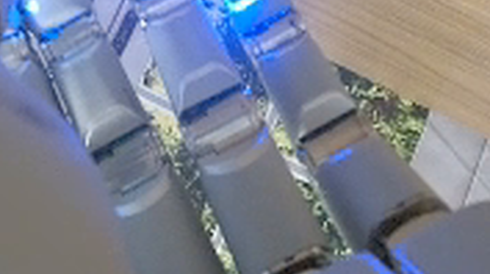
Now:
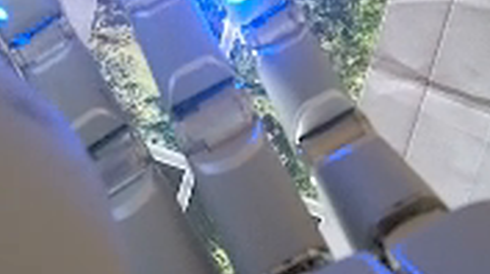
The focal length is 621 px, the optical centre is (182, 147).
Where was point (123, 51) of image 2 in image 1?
hidden
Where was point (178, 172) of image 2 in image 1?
out of view
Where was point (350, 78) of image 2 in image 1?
out of view
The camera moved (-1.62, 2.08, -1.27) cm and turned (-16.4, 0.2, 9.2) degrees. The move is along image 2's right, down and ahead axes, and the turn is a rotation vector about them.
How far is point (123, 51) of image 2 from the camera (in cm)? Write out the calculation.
In image 1: hidden, so can't triangulate
Estimated depth ≈ 52.8 cm
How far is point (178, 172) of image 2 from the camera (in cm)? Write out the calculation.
In image 1: out of view, so can't triangulate
Estimated depth ≈ 52.9 cm
